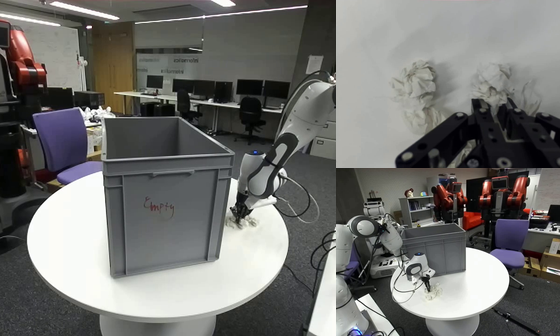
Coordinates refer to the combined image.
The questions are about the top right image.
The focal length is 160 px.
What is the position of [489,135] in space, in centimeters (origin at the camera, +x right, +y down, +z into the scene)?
(2.4, 2.9, 9.0)

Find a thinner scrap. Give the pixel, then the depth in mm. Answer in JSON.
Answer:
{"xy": [530, 101], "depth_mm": 173}

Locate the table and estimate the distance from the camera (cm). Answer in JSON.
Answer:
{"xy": [357, 46], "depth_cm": 16.7}

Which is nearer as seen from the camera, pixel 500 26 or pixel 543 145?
pixel 543 145

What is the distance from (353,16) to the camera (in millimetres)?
155

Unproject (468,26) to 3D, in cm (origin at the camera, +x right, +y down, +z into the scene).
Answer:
(1.9, -5.4, 14.9)

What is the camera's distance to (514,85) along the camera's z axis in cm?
16.8

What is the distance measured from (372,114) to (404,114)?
0.053 m

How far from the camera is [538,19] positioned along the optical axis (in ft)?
0.461

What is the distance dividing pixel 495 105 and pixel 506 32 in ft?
0.229

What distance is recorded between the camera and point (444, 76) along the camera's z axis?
0.563 ft

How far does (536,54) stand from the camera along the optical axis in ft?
0.502

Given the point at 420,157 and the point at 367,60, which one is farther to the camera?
the point at 367,60

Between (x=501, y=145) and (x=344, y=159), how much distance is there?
0.797 ft

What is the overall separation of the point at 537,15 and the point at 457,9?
0.073 metres

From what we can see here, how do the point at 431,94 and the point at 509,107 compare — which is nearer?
the point at 509,107

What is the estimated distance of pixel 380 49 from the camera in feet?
0.543

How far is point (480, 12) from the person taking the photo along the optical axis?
143 mm

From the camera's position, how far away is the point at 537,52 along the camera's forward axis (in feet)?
0.498
